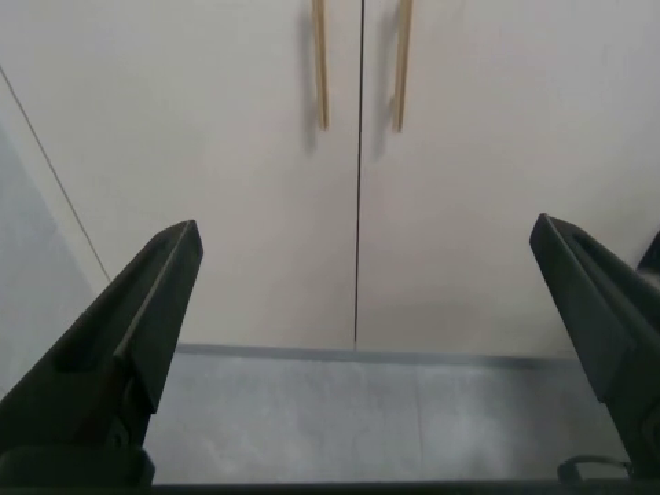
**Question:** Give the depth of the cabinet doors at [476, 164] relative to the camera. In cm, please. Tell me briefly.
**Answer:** Depth: 51.0 cm.

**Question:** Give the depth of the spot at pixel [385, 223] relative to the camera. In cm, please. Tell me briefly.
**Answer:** Depth: 57.5 cm.

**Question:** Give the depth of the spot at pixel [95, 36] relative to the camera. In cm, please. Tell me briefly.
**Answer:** Depth: 42.7 cm.

